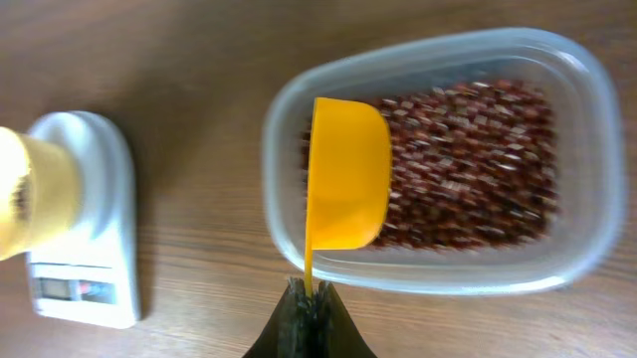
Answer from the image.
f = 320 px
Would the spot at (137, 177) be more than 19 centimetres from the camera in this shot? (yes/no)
Yes.
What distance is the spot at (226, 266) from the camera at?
28.6 centimetres.
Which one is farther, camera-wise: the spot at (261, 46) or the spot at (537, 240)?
The spot at (261, 46).
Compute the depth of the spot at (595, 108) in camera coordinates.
12.8 centimetres.
